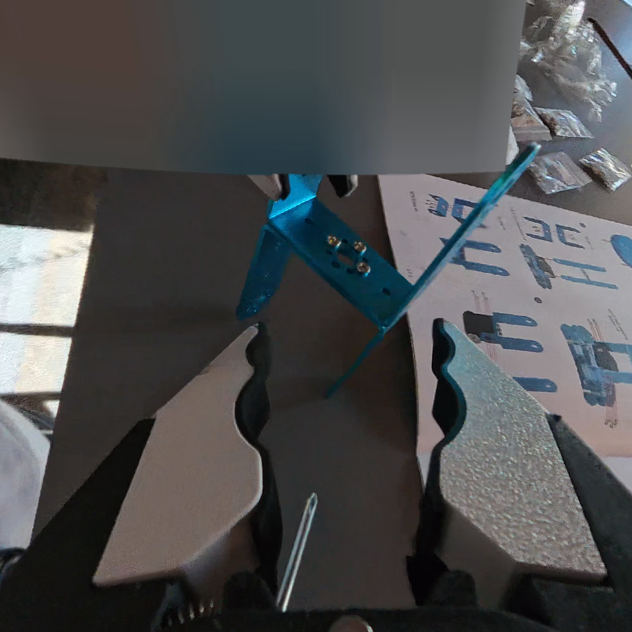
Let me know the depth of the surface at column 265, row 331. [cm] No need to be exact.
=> 13
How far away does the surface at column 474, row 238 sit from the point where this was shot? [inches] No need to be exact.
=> 11
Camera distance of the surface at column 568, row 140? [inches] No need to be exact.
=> 16
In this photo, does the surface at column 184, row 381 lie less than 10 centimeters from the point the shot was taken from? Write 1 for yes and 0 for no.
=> 0
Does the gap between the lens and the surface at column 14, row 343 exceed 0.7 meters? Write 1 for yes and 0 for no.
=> 1
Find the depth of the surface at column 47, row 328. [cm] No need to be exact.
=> 137
